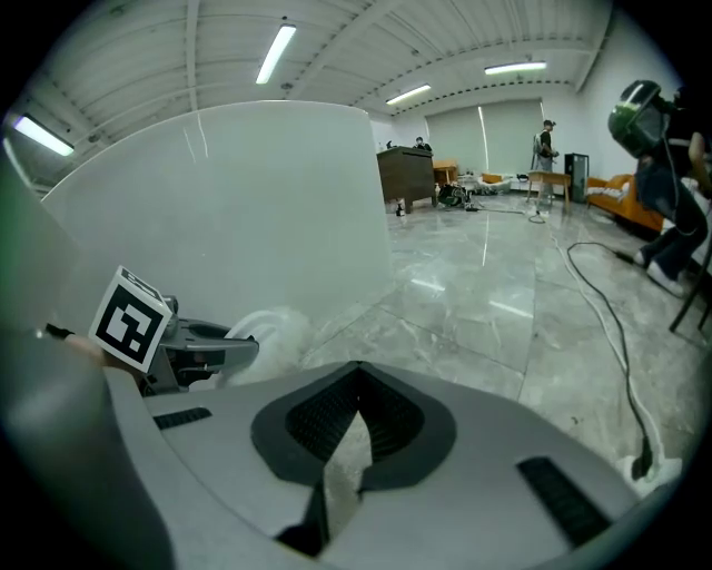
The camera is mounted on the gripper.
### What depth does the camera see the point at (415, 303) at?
about 46.3 centimeters

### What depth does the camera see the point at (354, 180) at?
about 40.6 centimeters

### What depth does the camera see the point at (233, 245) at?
about 26.7 centimeters

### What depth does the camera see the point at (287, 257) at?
about 34.8 centimeters

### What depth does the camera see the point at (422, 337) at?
about 35.5 centimeters

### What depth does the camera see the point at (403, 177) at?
about 161.9 centimeters

